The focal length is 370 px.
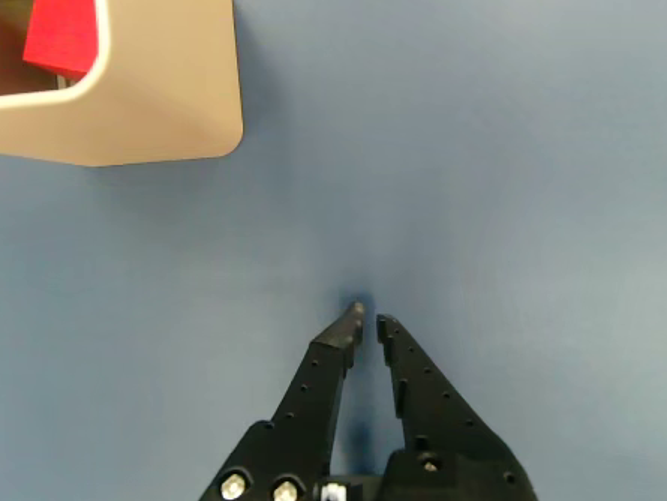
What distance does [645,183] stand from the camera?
136 mm

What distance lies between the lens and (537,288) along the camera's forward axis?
0.142 meters

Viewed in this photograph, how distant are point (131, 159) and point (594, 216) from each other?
0.181 metres

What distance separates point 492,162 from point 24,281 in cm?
19.7

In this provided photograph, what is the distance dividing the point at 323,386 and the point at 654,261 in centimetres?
13.6

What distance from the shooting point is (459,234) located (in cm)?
14.3

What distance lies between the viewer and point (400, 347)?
11.7 centimetres

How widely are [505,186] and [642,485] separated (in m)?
0.130

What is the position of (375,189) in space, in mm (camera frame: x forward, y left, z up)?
(145, -17, 24)

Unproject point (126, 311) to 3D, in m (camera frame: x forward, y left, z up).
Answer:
(0.157, 0.084, -0.025)

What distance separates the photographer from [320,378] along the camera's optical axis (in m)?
0.104

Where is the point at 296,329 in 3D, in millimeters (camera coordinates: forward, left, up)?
(151, 15, -32)

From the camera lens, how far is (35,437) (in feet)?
0.536

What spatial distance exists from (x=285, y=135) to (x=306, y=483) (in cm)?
11.7

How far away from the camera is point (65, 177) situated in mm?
156

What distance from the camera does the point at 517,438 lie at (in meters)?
0.146

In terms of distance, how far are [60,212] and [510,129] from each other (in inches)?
7.26

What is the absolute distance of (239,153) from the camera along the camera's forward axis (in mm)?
149
